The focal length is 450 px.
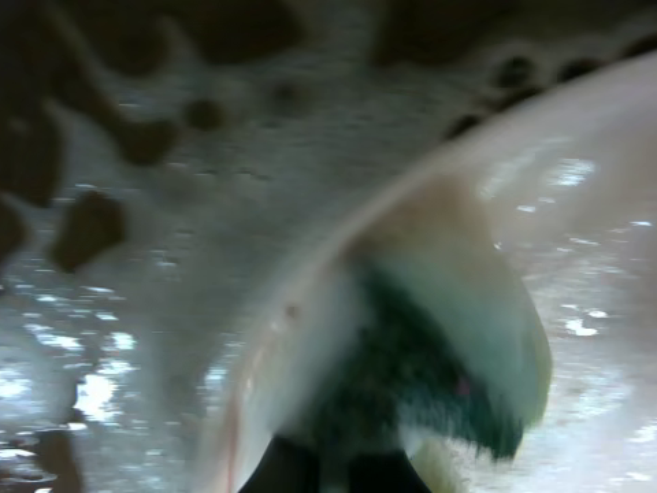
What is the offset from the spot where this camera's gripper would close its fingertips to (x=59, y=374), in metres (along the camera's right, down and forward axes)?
(-0.060, -0.006, 0.003)

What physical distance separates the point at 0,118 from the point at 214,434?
0.078 m

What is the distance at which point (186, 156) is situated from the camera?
0.258 ft

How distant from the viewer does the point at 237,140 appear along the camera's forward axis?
7.8cm

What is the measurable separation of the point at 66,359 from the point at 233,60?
0.072 meters

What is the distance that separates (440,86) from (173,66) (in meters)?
0.044

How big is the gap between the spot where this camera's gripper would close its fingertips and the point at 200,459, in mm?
40

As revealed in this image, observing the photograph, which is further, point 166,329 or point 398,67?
point 166,329

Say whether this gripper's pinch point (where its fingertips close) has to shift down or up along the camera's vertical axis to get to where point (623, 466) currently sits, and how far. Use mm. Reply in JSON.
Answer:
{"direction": "down", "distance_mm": 19}

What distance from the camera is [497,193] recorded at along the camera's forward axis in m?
0.081

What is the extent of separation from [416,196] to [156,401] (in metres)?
0.074

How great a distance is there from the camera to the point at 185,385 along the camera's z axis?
0.099 meters

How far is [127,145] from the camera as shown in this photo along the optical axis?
0.078 metres

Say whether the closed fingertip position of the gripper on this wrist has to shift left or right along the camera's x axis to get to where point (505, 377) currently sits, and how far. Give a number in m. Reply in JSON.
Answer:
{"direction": "right", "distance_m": 0.036}

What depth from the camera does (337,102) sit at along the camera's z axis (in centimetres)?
7.5

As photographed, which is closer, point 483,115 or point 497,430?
point 483,115

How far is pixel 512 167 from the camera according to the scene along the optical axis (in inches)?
3.09

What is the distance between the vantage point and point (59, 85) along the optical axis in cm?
7.4

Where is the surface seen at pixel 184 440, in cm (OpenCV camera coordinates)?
(-3.4, 4.6, 10.6)

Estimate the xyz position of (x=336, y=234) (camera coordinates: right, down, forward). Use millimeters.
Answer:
(1, -2, 84)

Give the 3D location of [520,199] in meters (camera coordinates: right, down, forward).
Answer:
(0.035, -0.009, 0.081)

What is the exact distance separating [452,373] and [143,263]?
0.065 m

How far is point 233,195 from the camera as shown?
82 millimetres

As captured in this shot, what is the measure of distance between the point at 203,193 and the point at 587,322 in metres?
0.081
